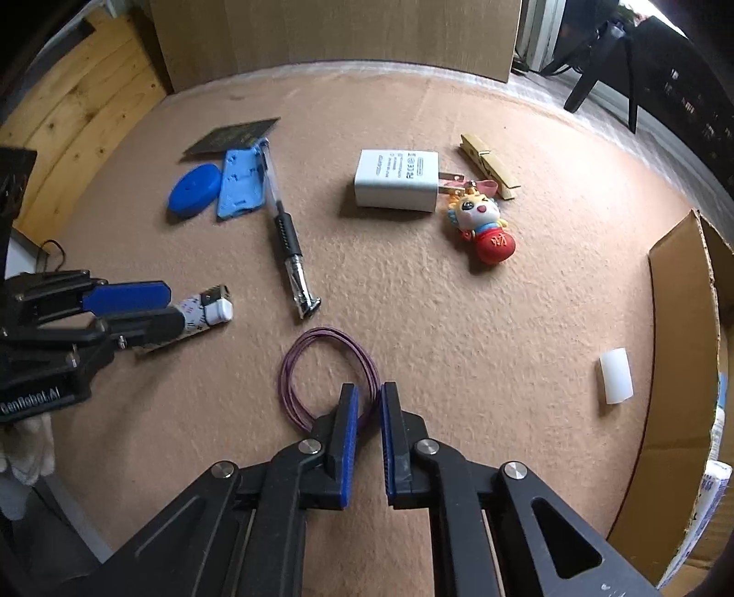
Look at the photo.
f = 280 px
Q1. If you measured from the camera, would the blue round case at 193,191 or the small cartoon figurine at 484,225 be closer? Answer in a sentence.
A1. The small cartoon figurine is nearer the lens.

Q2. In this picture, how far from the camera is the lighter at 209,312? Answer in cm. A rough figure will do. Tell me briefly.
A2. About 14 cm.

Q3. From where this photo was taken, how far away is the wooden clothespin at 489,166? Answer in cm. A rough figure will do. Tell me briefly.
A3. 15 cm, roughly.

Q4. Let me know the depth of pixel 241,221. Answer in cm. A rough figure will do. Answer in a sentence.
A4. Pixel 241,221 sits about 17 cm away.

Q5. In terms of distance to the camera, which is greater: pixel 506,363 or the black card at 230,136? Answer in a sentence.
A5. I think the black card at 230,136.

